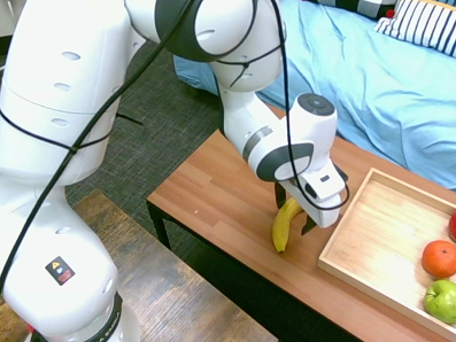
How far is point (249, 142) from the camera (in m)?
0.806
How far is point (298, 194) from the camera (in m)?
0.958
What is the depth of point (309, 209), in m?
0.939
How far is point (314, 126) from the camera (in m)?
0.793
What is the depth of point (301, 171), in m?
0.813
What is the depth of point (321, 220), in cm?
91.5
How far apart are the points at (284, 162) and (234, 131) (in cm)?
11.4
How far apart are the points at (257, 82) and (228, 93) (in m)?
0.165
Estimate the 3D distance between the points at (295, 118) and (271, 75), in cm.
20.5
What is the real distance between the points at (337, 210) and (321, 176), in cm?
8.2
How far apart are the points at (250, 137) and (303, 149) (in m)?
0.094
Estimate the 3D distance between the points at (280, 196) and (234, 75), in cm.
50.1
